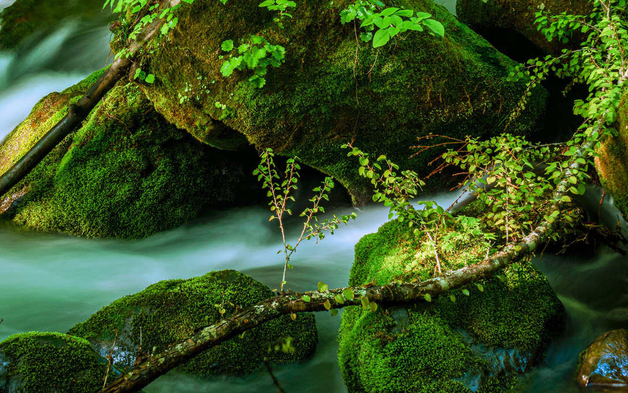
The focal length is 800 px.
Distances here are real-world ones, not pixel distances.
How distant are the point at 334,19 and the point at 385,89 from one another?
1.69ft

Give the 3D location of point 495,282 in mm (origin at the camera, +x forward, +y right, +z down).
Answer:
(4126, 908, 417)

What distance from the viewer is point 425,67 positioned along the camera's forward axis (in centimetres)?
481

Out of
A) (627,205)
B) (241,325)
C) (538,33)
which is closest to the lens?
(241,325)

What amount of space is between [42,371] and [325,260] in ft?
6.59

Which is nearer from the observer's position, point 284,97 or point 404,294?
point 404,294

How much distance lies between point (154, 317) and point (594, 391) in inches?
85.3

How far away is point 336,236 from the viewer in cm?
535

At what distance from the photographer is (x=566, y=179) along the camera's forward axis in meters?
4.13

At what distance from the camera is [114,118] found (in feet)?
17.8

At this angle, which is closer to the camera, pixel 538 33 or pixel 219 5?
pixel 219 5

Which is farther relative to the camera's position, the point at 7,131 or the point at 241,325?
the point at 7,131

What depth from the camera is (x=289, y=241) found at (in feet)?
17.7

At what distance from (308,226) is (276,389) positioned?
43.7 inches

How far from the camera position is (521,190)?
4.11 metres

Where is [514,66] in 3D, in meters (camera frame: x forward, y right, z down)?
(5.09, 1.28, -0.84)

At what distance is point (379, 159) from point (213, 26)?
4.41 feet

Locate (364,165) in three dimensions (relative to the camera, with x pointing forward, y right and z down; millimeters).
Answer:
(4159, 262, -168)

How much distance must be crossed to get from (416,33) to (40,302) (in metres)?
2.77

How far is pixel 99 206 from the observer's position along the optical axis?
536 cm

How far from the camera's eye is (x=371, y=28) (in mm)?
4494

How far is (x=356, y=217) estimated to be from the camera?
17.2 feet

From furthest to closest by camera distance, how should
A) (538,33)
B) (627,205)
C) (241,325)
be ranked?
(538,33), (627,205), (241,325)
